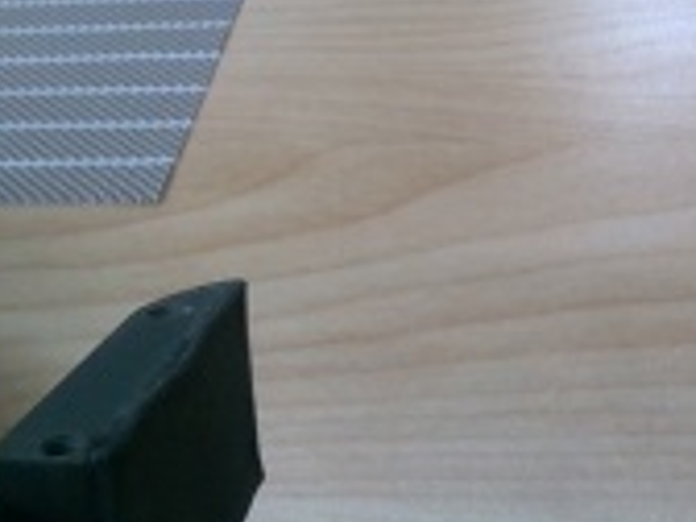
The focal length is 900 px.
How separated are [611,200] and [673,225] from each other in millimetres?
15

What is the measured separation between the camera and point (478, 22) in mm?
232

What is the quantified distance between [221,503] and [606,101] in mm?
147

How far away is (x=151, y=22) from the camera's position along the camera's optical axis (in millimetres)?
260

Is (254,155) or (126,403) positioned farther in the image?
(254,155)

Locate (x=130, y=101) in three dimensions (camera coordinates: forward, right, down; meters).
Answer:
(0.240, -0.054, -0.040)

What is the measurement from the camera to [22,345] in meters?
0.198

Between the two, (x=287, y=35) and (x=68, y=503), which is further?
(x=287, y=35)

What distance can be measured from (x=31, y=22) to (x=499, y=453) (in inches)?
7.52

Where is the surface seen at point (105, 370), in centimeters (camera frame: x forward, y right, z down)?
(8.5, -2.1, 1.0)

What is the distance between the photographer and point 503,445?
15.8 cm

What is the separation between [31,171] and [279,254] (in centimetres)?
7.2

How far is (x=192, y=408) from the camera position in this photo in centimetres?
8.8

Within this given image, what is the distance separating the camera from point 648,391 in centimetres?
15.8

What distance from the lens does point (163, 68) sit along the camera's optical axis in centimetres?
24.6

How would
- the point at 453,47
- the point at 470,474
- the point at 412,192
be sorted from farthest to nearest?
the point at 453,47
the point at 412,192
the point at 470,474

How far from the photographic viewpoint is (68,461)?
7.1 cm

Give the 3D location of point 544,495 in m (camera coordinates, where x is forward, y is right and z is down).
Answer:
(0.151, 0.034, 0.040)

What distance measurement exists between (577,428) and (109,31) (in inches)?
6.89

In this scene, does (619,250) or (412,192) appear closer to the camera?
(619,250)

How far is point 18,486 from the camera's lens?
7.3 cm

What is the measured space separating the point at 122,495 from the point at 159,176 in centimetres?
15.3

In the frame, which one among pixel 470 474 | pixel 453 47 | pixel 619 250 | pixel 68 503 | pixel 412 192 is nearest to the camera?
pixel 68 503
